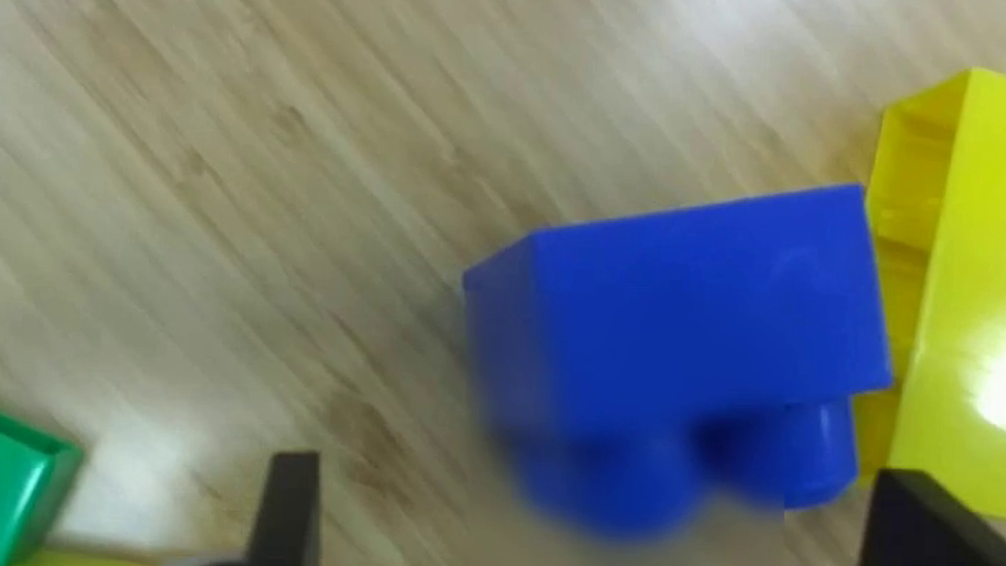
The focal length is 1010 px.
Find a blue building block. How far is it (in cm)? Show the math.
Pixel: (677, 325)
Endpoints: (659, 213), (702, 498)
Span in pixels = sqrt((702 - 659)**2 + (498 - 213)**2) = 288 px
Actual span ~ 5.2 cm
Depth = focal length * actual span / span in pixels = 1010 * 5.2 / 288 = 18.2 cm
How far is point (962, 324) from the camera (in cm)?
22.0
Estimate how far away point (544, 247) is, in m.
0.169
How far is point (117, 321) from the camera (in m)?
0.222
